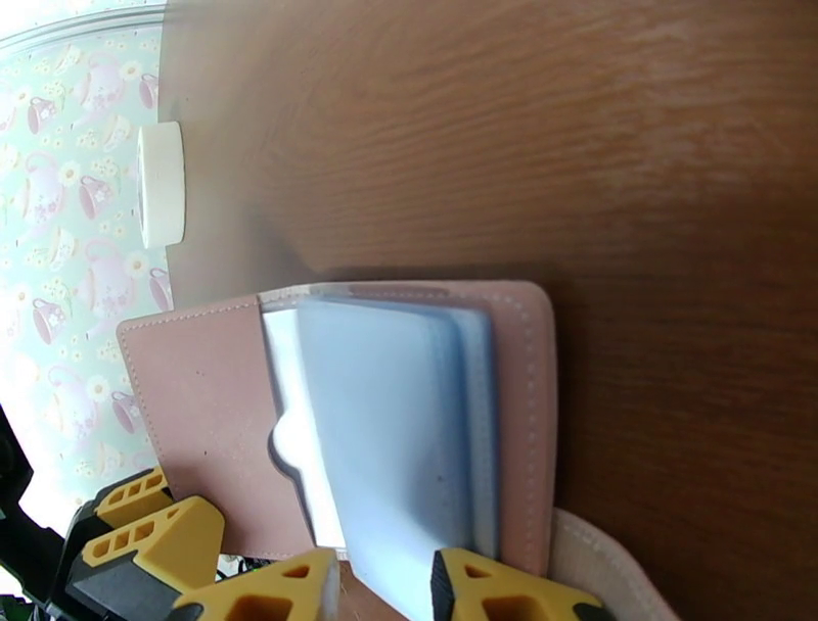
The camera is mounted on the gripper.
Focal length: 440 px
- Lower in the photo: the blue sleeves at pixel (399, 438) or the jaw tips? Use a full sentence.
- In the photo, the jaw tips appear lower than the blue sleeves at pixel (399, 438).
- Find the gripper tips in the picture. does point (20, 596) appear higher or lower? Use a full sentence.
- Point (20, 596) is lower in the picture.
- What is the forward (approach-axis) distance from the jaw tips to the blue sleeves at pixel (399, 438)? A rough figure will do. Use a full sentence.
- In the gripper's forward direction, the gap from the tips to the blue sleeves at pixel (399, 438) measures 0.01 meters.
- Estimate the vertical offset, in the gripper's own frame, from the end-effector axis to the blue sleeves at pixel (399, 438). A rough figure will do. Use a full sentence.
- Relative to where the jaws point in the wrist view, the blue sleeves at pixel (399, 438) are 0.03 meters up.
